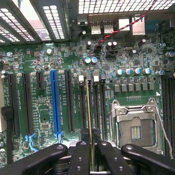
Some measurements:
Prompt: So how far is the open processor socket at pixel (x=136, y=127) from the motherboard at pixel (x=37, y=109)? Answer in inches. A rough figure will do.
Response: Around 6 in.

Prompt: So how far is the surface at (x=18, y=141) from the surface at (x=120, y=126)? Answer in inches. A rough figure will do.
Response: Around 6 in.

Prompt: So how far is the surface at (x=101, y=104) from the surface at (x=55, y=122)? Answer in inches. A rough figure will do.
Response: Around 3 in.

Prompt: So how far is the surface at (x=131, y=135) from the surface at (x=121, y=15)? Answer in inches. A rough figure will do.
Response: Around 7 in.

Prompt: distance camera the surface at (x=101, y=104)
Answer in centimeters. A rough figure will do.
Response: Around 21 cm.

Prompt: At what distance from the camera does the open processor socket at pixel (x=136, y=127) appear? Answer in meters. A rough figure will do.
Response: Around 0.22 m.

